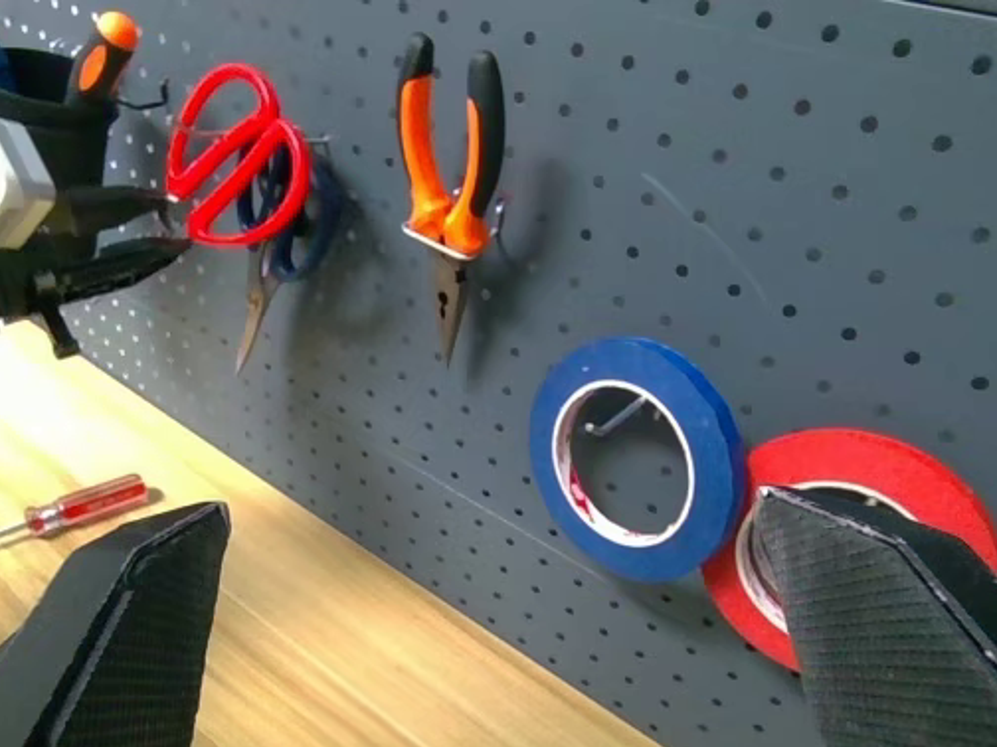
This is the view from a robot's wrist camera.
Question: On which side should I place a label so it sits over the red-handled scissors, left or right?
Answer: Left

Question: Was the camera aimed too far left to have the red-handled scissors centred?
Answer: No

